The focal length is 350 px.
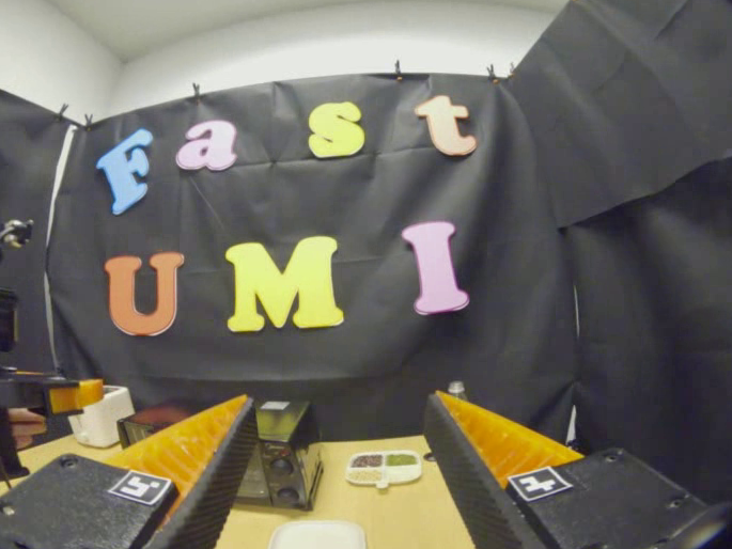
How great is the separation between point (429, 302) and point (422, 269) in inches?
4.35

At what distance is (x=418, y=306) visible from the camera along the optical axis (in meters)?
0.973

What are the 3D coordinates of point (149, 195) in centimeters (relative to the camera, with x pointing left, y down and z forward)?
(76.9, -31.8, 101.3)

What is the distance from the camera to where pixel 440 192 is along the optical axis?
1.046m

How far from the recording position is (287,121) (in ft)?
3.555

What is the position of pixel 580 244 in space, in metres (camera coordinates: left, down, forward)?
(-0.664, -0.100, 0.896)

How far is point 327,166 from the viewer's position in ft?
3.487

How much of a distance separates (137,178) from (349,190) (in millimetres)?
804

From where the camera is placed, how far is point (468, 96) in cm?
111.6

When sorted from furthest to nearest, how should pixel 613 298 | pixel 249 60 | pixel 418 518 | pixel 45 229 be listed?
pixel 249 60 > pixel 45 229 > pixel 613 298 > pixel 418 518

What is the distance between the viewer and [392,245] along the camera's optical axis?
1.025 metres

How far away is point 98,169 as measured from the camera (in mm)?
1007

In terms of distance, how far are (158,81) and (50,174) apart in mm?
1065

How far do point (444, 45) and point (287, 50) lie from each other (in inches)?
33.83

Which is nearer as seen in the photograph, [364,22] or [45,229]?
[45,229]

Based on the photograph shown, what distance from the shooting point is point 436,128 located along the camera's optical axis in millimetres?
1083

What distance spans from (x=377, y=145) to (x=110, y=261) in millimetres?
1048

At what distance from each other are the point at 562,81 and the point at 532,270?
2.392 ft

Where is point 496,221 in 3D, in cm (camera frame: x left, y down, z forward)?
(-42.1, -18.8, 103.1)

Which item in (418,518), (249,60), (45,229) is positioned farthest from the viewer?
(249,60)

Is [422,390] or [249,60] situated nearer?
[422,390]

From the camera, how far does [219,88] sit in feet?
3.662

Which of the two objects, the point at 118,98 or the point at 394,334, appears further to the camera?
the point at 118,98
